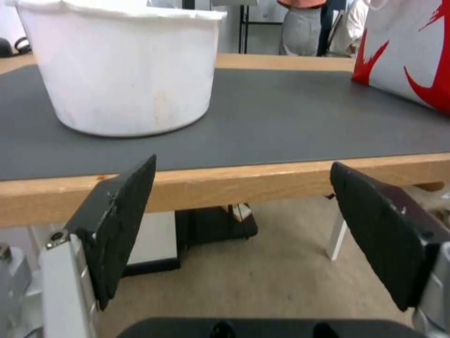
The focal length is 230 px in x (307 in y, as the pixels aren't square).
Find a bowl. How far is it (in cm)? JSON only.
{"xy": [122, 65], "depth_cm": 21.0}
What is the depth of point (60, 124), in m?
0.270
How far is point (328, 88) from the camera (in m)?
0.474
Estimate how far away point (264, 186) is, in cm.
23.1
